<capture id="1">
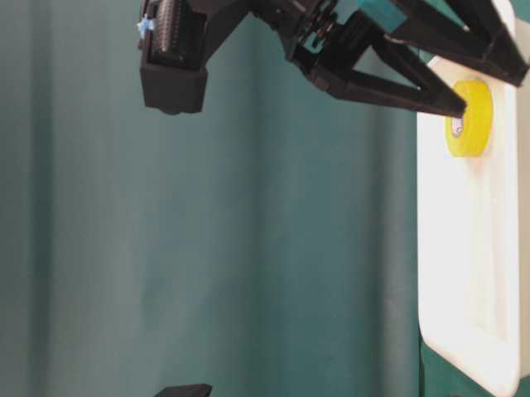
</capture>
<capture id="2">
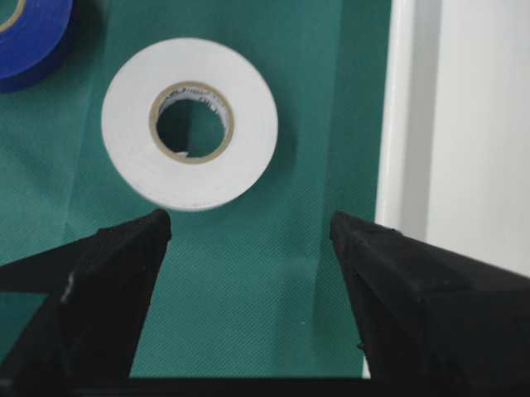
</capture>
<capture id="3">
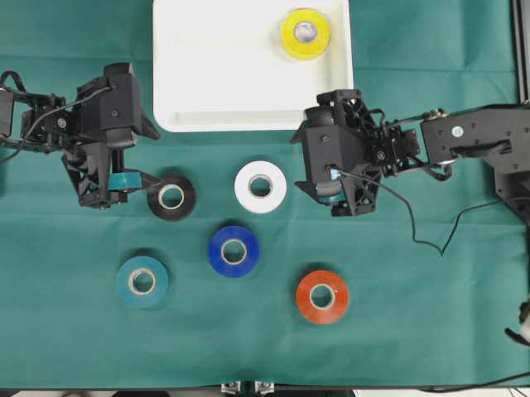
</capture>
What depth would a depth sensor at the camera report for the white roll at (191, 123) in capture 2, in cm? approximately 25.1 cm
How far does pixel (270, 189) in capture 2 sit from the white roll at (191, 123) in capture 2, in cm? approximately 4.8 cm
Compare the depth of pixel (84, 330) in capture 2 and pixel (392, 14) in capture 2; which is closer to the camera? pixel (84, 330) in capture 2
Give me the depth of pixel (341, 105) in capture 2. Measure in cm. approximately 26.4 cm
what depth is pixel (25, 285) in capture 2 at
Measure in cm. approximately 9.1 cm
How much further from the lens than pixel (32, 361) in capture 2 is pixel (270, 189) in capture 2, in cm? approximately 17.7 cm
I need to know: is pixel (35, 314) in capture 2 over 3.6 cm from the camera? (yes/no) yes
